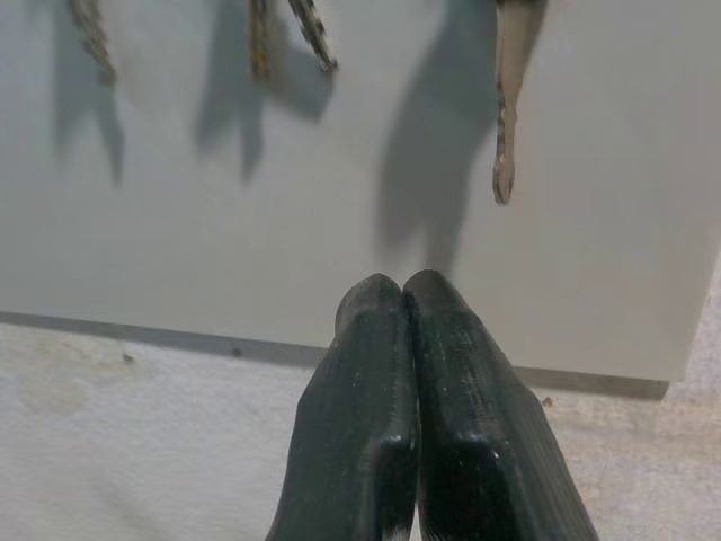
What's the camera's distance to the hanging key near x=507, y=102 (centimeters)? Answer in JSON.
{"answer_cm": 12.5}

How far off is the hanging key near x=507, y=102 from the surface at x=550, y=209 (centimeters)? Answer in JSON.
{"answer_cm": 3.3}

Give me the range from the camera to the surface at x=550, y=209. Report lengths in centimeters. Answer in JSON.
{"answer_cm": 13.2}

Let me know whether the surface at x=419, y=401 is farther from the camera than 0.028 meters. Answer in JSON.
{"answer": true}

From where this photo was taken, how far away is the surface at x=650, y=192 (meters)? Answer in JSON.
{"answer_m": 0.125}

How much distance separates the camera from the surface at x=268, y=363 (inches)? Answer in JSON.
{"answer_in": 7.3}

